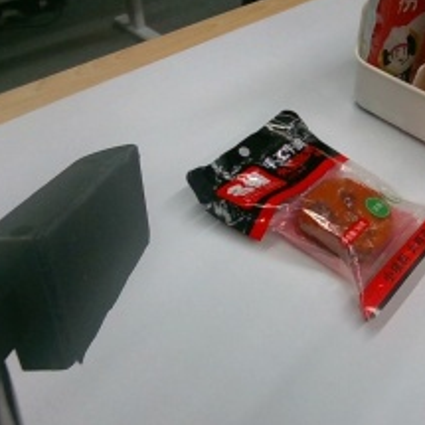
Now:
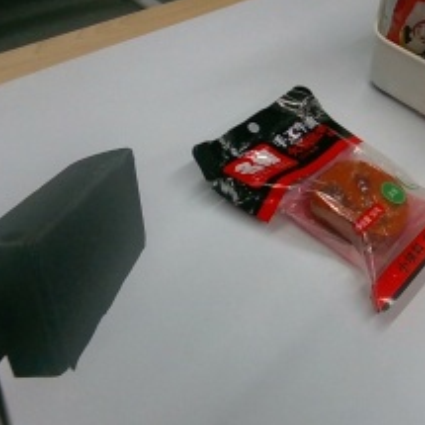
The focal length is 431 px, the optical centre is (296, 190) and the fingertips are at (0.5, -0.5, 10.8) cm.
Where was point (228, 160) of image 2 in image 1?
[221, 184]
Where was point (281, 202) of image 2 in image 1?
[272, 221]
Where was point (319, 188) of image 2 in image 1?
[306, 206]
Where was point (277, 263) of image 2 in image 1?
[270, 279]
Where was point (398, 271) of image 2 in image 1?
[384, 281]
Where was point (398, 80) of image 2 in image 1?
[380, 100]
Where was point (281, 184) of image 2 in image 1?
[271, 204]
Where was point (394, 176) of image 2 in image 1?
[378, 192]
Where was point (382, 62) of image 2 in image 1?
[364, 84]
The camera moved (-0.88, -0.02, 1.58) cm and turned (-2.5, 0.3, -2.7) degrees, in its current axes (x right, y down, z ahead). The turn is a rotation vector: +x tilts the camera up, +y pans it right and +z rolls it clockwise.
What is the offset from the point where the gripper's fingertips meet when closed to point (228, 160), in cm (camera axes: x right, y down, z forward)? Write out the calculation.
Same point in image 1: (221, 184)
Lens distortion: small
With the camera's turn undone = (221, 184) rotated by (2.5, -0.3, 2.7) degrees = (219, 162)
Shift in x = 219 - 228 = -9 px, too small to triangulate
Depth by eye: about 27.5 cm
Right of the camera = (x - centre x) * depth / focal length = (228 - 296) * 27.5 / 431 = -4.3 cm
Down from the camera = (y - centre y) * depth / focal length = (160 - 190) * 27.5 / 431 = -1.9 cm
From the fingertips = (right, down, depth) - fingertips = (-4.3, -1.9, 27.5) - (0.5, -0.5, 10.8) = (-4.8, -1.4, 16.7) cm
Would closing now pinch that exact spot? no
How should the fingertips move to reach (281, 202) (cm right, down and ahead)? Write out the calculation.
Same point in image 1: (272, 221)
Lens distortion: small, but the shift is too small to rely on once the turn is undone
Depth by eye: about 25.6 cm
Right of the camera = (x - centre x) * depth / focal length = (281 - 296) * 25.6 / 431 = -0.9 cm
Down from the camera = (y - centre y) * depth / focal length = (202 - 190) * 25.6 / 431 = 0.7 cm
From the fingertips = (right, down, depth) - fingertips = (-0.9, 0.7, 25.6) - (0.5, -0.5, 10.8) = (-1.4, 1.2, 14.8) cm
Would closing now pinch that exact spot? no
